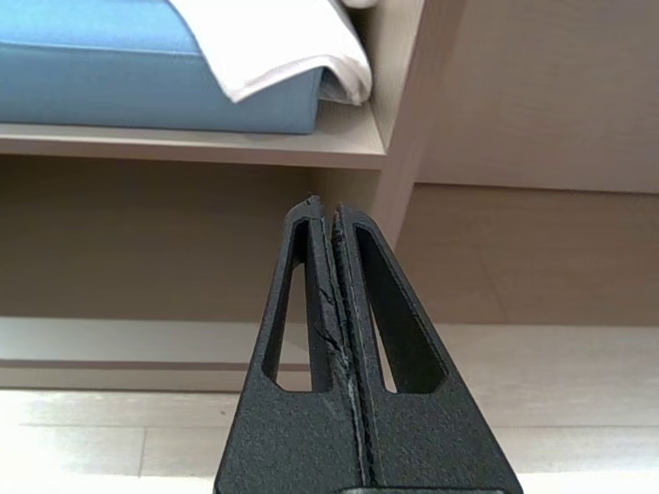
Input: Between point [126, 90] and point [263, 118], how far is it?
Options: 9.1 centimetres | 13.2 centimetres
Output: 13.2 centimetres
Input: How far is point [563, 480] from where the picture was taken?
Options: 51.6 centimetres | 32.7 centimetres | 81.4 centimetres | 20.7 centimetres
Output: 81.4 centimetres
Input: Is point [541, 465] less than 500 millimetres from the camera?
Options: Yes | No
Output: No
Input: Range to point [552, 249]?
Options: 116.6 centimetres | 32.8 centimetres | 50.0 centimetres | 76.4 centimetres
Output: 116.6 centimetres
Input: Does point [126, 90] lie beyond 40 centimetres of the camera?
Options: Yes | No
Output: Yes
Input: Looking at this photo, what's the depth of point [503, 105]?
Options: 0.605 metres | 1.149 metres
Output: 1.149 metres
